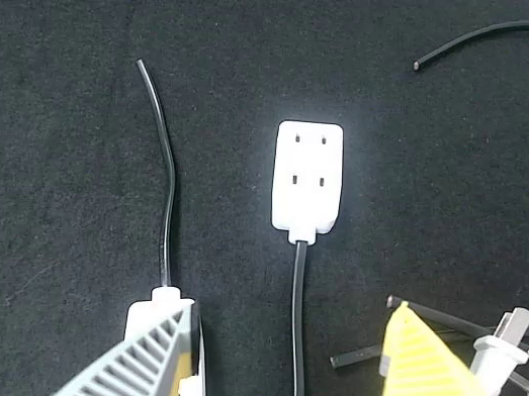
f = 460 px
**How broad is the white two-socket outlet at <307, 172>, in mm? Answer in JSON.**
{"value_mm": 29}

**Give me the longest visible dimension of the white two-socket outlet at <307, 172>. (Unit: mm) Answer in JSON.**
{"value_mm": 53}

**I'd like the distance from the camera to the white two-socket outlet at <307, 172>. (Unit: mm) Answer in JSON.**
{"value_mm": 200}

